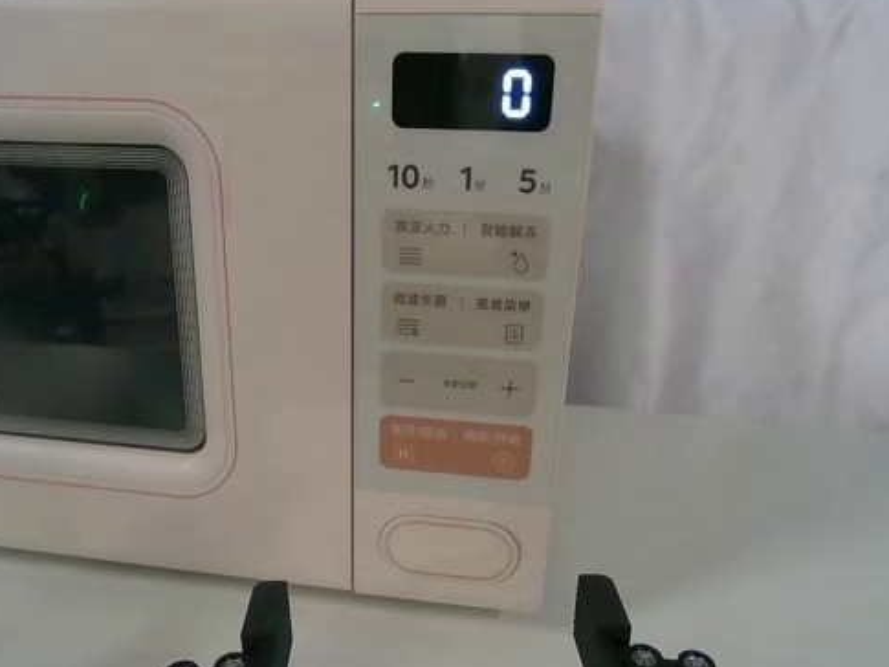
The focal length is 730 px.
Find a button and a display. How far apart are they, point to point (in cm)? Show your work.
Button: pixel (426, 546), depth: about 29.6 cm
Display: pixel (442, 90), depth: about 23.7 cm
Difference in the image plane: about 16.5 cm
Depth difference = 29.6 - 23.7 = 5.9 cm
Total distance = sqrt(difference in the image plane^2 + depth difference^2) = sqrt(16.5^2 + 5.9^2) = 17.5 cm
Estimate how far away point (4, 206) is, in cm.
27.8
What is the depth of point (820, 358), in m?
0.588
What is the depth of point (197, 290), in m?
0.277
